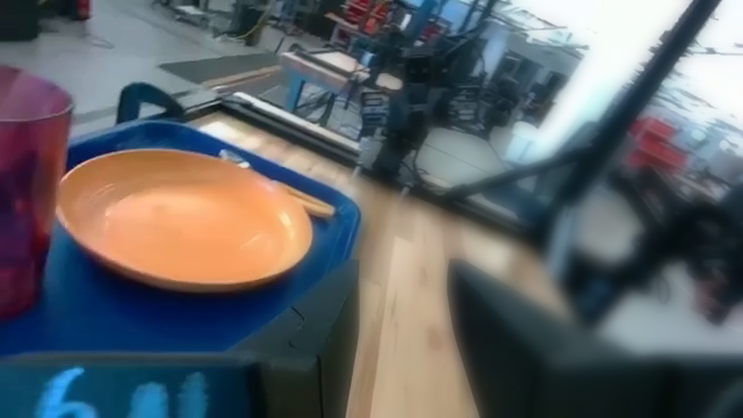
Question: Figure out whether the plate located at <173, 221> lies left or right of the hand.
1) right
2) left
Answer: 2) left

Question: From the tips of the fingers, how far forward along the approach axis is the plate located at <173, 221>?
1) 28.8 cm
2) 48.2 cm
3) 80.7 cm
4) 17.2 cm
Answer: 1) 28.8 cm

